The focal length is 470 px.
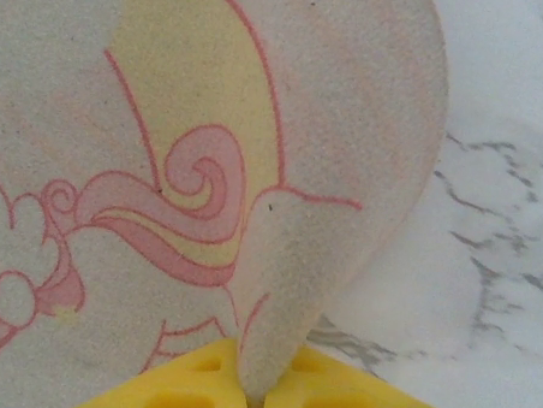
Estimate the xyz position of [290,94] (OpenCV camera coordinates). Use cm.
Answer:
(0.3, -1.9, 8.3)

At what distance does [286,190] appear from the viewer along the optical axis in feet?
0.271

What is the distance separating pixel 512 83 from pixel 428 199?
0.027m

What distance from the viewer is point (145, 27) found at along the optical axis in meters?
0.091

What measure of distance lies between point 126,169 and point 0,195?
0.029 metres

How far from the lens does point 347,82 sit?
8.1 centimetres

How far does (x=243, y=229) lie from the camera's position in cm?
9.3

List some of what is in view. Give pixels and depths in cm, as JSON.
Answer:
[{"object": "tabletop", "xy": [542, 236], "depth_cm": 9.7}, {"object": "printed coaster", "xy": [169, 116], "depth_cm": 9.3}]

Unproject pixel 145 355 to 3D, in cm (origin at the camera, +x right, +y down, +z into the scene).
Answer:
(-2.7, 3.3, 9.9)

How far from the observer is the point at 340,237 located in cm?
8.3

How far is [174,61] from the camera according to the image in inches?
3.61

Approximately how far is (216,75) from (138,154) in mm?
22

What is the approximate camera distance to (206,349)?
3.40 inches

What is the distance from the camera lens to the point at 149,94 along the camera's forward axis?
0.304 ft

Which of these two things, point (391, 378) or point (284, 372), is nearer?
point (284, 372)
